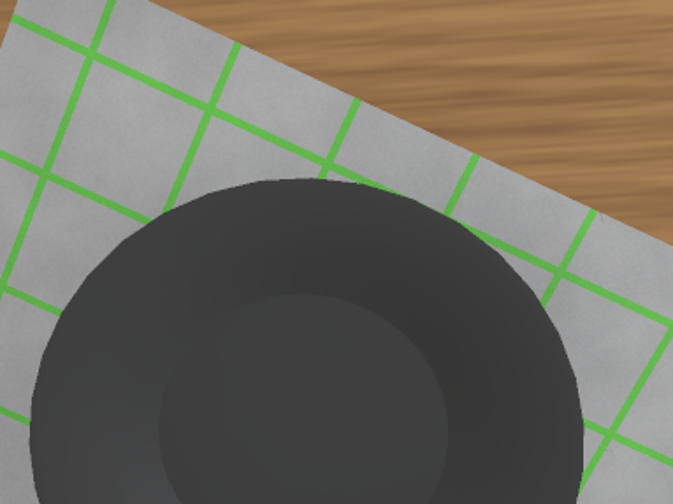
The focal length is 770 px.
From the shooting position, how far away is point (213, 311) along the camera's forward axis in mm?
226

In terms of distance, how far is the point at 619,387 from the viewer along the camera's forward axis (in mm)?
238

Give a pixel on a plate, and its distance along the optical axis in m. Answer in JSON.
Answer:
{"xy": [310, 431], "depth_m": 0.234}

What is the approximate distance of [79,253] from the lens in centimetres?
22.8

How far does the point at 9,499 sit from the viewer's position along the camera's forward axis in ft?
0.78

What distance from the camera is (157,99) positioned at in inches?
8.78

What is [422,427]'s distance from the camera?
0.23 meters

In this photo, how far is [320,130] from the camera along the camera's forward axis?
0.740 ft

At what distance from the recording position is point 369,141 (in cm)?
22.6
